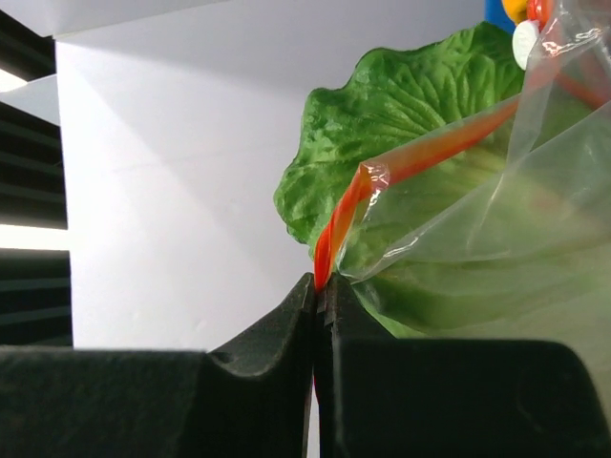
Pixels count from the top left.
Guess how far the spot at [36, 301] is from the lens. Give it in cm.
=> 208.1 centimeters from the camera.
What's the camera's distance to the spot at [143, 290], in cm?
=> Estimated at 83.2 centimeters.
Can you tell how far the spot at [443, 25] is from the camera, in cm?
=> About 70.1 centimeters.
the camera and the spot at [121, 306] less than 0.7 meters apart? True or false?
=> False
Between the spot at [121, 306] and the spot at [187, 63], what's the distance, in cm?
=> It's about 49.4 centimeters.
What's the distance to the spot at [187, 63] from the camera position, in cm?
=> 83.2 centimeters or so.
